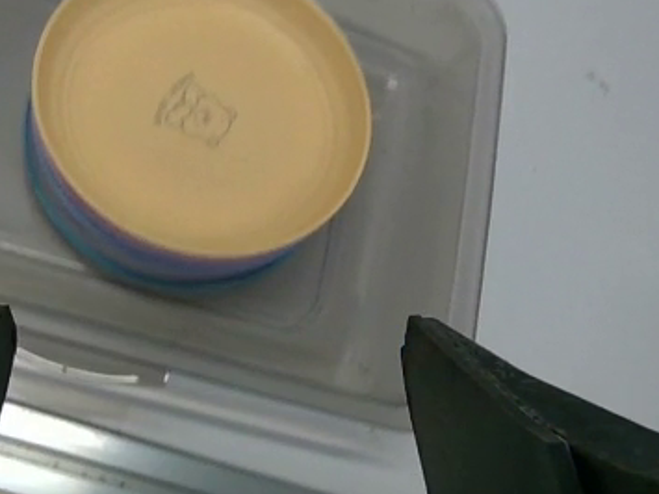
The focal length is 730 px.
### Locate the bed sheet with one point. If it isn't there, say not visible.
not visible

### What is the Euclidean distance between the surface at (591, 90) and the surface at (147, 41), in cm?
Estimated: 39.1 cm.

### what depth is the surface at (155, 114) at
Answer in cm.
Roughly 41.7 cm from the viewpoint.

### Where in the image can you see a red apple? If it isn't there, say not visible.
not visible

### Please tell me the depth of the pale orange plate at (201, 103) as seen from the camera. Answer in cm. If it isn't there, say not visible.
Somewhere near 43.2 cm.

